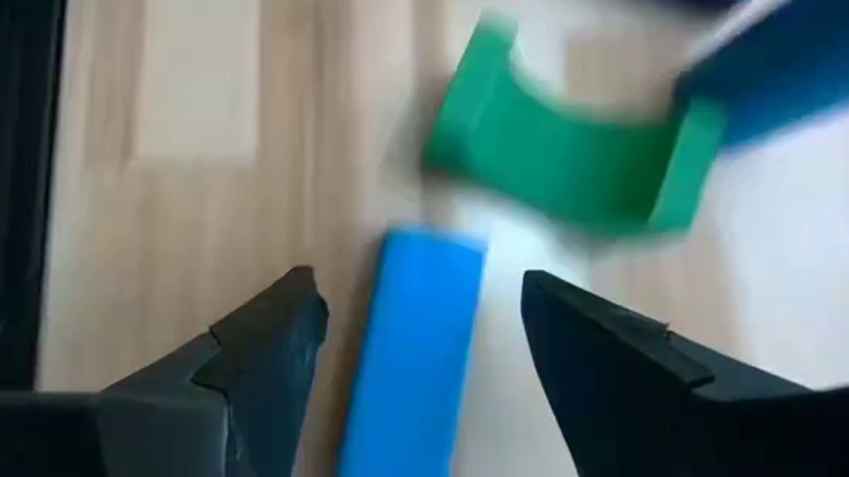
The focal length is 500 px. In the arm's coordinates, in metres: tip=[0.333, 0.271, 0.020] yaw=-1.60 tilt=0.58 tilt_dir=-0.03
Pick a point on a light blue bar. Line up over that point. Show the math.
Light blue bar: at (414, 346)
Spot straight below the gripper: (423, 289)
Gap right in the picture ≈ -0.002 m
Gap up in the picture ≈ -0.013 m
Picture right, in the arm's axes = (cos(yaw), sin(yaw)) = (cos(-1.60), sin(-1.60)) = (-0.029, -1.000)
Picture up, in the arm's axes = (-sin(yaw), cos(yaw)) = (1.000, -0.029)
Move = gap right × picture right + gap up × picture up = -0.002 × (-0.029, -1.000) + (-0.013) × (1.000, -0.029) = (-0.013, 0.002) m
Target = tip + move = (0.333, 0.271) + (-0.013, 0.002) = (0.320, 0.273) m
Length of the move = √((-0.013)² + 0.002²) = 0.013 m
Lined up already (within 0.02 m)? 0.013 < 0.02, so yes
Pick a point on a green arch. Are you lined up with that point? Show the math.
Green arch: at (565, 154)
Spot straight below the gripper: (423, 289)
Gap right in the picture ≈ 0.036 m
Gap up in the picture ≈ 0.034 m
Picture right, in the arm's axes = (cos(yaw), sin(yaw)) = (cos(-1.60), sin(-1.60)) = (-0.029, -1.000)
Picture up, in the arm's axes = (-sin(yaw), cos(yaw)) = (1.000, -0.029)
Move = gap right × picture right + gap up × picture up = 0.036 × (-0.029, -1.000) + 0.034 × (1.000, -0.029) = (0.033, -0.037) m
Target = tip + move = (0.333, 0.271) + (0.033, -0.037) = (0.366, 0.234) m
Length of the move = √(0.033² + (-0.037)²) = 0.050 m
Lined up (within 0.02 m)? 0.050 ≥ 0.02, so no
